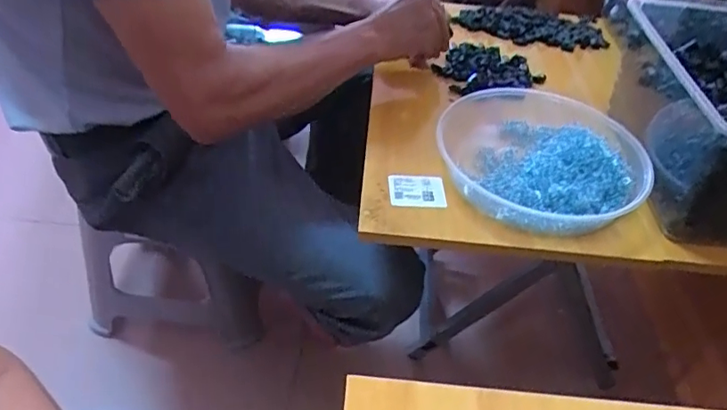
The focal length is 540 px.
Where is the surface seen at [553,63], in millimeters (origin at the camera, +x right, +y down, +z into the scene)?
(325, -241, 921)

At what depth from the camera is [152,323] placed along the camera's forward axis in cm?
98.6

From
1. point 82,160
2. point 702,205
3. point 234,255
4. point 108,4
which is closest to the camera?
point 108,4

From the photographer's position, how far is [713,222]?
21.19 inches

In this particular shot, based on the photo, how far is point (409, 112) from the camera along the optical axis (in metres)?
0.826

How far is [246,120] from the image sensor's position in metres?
0.693

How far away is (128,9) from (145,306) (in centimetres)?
64.0

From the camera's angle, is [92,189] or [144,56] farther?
[92,189]

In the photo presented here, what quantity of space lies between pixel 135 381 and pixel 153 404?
6.3 centimetres

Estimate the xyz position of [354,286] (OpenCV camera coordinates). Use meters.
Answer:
(-0.011, 0.097, 0.645)

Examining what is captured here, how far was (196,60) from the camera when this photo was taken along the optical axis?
19.91 inches

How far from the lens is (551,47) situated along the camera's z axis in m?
0.898

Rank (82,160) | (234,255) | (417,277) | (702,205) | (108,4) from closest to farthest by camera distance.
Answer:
(108,4) → (702,205) → (417,277) → (82,160) → (234,255)

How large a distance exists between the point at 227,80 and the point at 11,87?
0.890 feet

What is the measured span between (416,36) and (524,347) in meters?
0.954

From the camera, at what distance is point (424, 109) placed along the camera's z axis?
85.7 cm

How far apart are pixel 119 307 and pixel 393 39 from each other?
0.677 metres

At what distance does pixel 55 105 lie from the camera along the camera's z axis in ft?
2.039

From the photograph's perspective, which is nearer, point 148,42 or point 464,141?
point 148,42

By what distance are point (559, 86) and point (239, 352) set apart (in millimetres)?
763

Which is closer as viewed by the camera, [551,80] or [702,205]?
[702,205]

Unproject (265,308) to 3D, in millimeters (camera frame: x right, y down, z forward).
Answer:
(-178, 188, 982)

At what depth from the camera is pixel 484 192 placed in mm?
573
